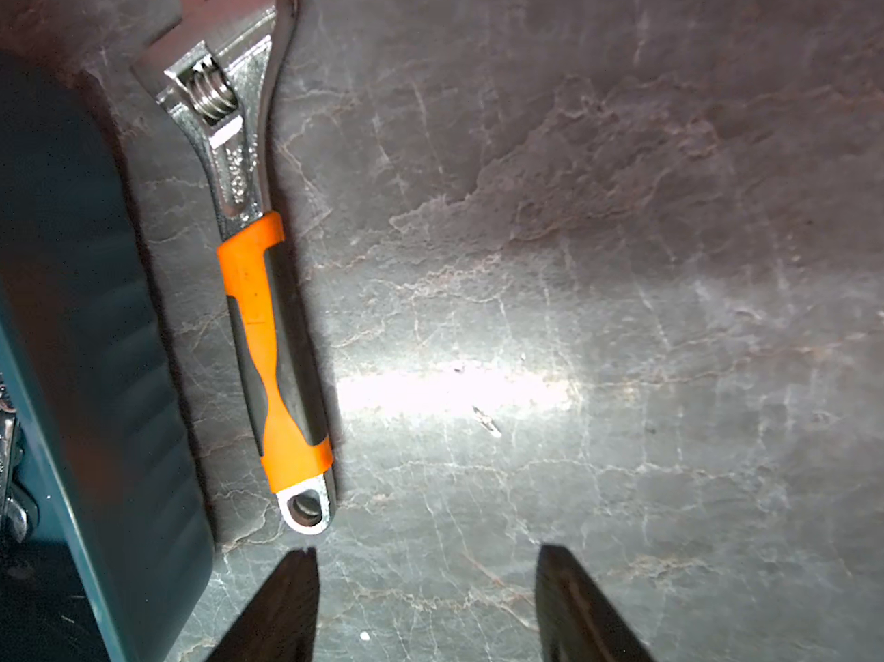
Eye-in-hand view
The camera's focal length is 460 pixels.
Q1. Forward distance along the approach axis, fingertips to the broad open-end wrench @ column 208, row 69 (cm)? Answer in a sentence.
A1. The fingertips would draw level with the broad open-end wrench @ column 208, row 69 after a forward move of 9.2 centimeters.

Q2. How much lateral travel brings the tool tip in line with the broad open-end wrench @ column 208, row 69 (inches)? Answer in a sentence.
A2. The arm's lateral step to align the jaws with the broad open-end wrench @ column 208, row 69 is 2.6 inches left.

